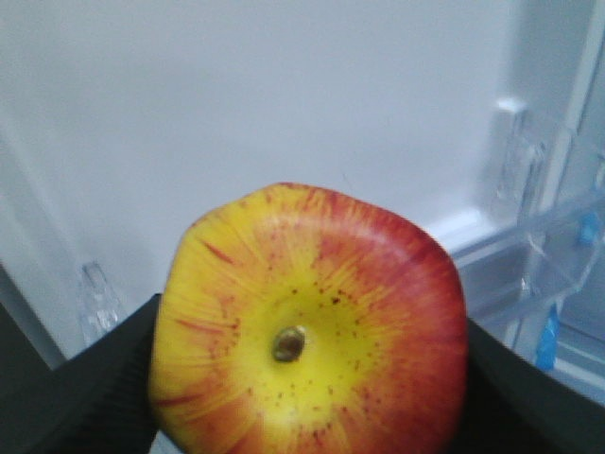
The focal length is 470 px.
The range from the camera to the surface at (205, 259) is 87 mm.
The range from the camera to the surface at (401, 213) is 358 mm.
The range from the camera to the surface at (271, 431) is 81 mm.
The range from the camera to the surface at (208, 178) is 275 mm.
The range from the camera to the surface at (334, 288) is 87 mm.
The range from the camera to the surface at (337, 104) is 294 mm.
